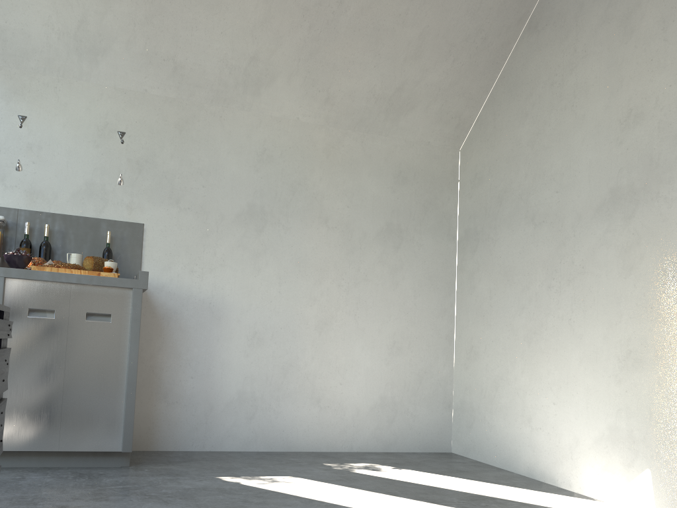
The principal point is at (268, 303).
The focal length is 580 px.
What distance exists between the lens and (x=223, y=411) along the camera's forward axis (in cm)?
390

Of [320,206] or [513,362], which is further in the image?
[320,206]

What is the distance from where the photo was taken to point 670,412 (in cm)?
279

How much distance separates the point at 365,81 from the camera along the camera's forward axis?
4052mm

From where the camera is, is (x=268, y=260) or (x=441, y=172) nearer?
(x=268, y=260)

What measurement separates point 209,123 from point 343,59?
1.01m

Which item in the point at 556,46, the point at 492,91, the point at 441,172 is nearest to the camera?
the point at 556,46

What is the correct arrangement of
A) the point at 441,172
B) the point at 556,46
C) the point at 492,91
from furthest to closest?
1. the point at 441,172
2. the point at 492,91
3. the point at 556,46

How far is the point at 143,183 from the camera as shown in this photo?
12.6 ft

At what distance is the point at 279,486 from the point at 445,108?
3.01m

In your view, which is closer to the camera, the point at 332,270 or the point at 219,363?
the point at 219,363

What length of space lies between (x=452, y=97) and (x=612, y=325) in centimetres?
204

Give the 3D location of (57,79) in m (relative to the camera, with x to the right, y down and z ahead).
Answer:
(-1.33, -1.43, 3.71)

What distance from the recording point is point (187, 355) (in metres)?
3.85

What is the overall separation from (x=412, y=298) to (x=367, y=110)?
1.42 m

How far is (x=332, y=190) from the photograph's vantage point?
424cm

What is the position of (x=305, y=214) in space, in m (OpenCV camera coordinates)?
(0.28, -0.64, 4.16)

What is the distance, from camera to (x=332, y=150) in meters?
4.25

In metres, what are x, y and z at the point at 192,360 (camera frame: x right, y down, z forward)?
(-0.50, 0.38, 3.86)

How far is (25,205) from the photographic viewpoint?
3.61 meters

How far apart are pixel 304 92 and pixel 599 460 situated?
9.58 feet

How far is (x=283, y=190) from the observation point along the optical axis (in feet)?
13.5

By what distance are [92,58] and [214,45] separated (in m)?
0.78
